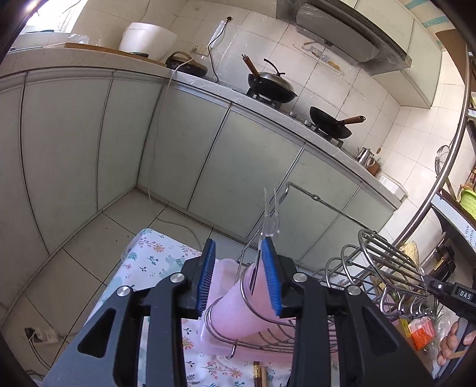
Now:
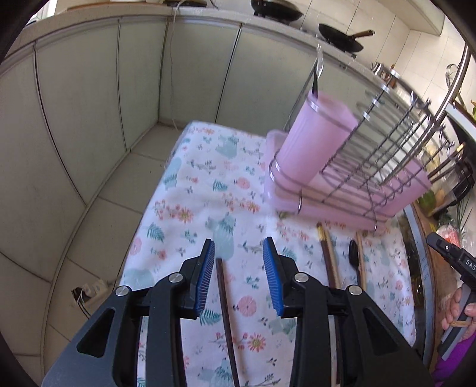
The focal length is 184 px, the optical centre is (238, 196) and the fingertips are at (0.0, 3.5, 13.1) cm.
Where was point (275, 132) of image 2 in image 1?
[227, 261]
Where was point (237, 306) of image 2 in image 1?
out of view
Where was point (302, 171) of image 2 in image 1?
[230, 333]
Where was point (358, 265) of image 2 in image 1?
out of view
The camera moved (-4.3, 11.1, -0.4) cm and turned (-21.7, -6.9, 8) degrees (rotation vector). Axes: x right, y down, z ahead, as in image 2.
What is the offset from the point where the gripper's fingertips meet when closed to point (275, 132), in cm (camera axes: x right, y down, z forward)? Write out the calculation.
Same point in image 1: (227, 261)
Lens distortion: too large to triangulate
Depth by eye ≈ 32.1 cm
Right of the camera ≈ 6.9 cm
Down from the camera ≈ -11.7 cm
From the fingertips = (right, down, depth) - fingertips = (6.9, -11.7, 32.1) - (0.0, 3.5, 13.1) = (6.9, -15.2, 19.0) cm
Is that point where the fingertips would close? no
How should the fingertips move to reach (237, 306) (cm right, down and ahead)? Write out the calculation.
Same point in image 1: out of view, so can't triangulate
Depth by eye ≈ 17.1 cm
Right of the camera ≈ -0.1 cm
Down from the camera ≈ 11.7 cm
From the fingertips = (right, down, depth) - fingertips = (-0.1, 11.7, 17.1) - (0.0, 3.5, 13.1) = (-0.1, 8.2, 4.0) cm
Is that point where the fingertips would close? no
